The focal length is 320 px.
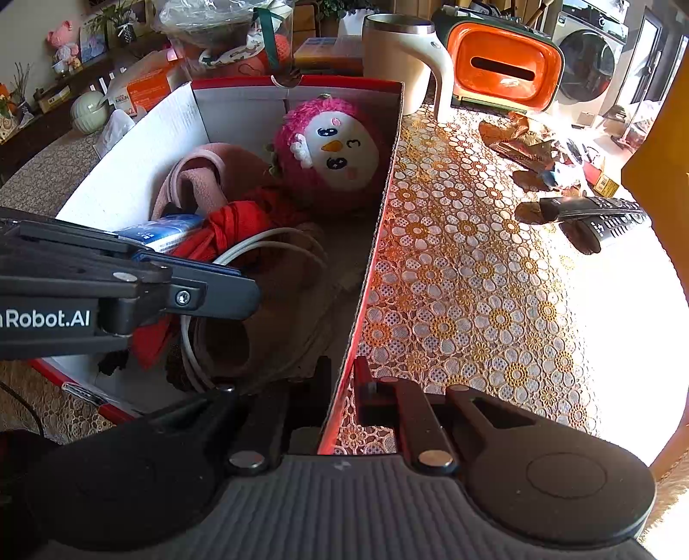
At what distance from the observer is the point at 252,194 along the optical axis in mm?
222

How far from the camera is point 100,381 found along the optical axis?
19.7cm

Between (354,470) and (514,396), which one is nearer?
(354,470)

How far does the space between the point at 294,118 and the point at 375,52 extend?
0.674 ft

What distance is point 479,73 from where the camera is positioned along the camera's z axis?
0.352 meters

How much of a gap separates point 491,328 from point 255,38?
487 millimetres

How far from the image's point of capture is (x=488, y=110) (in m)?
0.408

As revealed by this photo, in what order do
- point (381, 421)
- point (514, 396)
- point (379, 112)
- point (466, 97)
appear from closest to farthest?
point (381, 421)
point (514, 396)
point (379, 112)
point (466, 97)

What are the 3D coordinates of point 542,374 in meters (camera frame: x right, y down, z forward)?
(0.153, 0.067, 0.205)

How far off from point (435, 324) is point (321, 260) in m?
0.096

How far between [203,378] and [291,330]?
64 mm

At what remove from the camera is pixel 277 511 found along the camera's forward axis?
43mm

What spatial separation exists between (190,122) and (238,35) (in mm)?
226

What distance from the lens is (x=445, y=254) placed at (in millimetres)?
263

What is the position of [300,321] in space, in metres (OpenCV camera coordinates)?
(-0.026, 0.021, 0.201)

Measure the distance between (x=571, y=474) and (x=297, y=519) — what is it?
4.9cm

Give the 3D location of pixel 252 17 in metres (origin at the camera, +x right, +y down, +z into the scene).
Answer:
(-0.128, -0.387, 0.326)

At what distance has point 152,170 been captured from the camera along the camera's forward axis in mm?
237

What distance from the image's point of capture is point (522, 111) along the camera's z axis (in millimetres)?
381

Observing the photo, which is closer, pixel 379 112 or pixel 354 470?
pixel 354 470

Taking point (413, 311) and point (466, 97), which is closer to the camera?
point (413, 311)

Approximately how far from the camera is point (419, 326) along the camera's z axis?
230 mm

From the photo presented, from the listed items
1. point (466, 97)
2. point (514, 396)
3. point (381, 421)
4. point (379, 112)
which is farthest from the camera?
point (466, 97)
